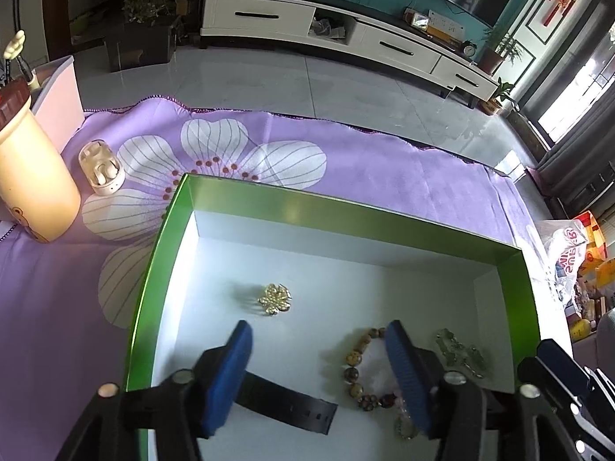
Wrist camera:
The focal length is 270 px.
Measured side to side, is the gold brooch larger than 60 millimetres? nope
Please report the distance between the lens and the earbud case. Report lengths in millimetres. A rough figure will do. 184 millimetres
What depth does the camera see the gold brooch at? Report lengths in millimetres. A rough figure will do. 185 millimetres
